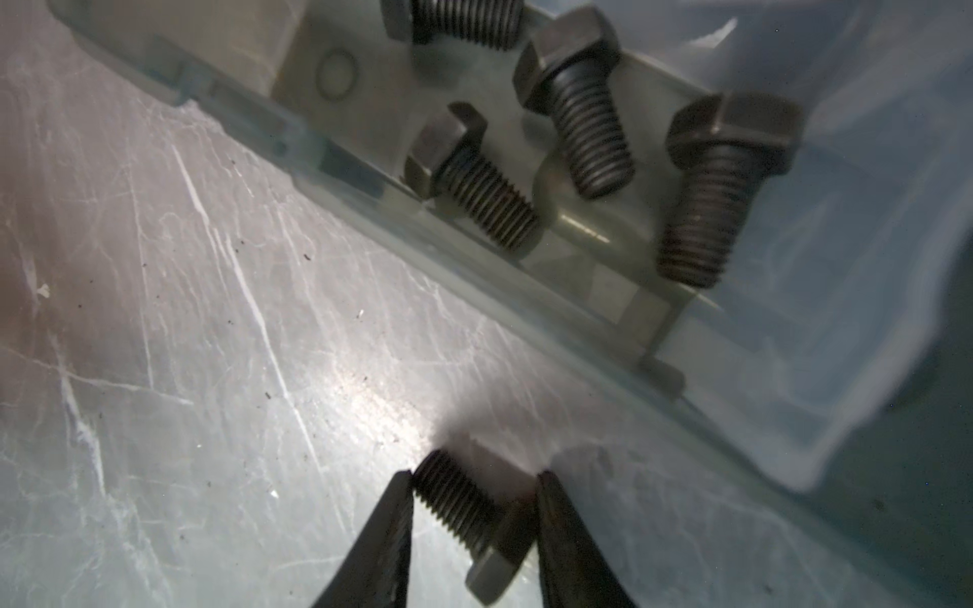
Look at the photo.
| depth to the short black screw at (x=462, y=504) | 9 centimetres |
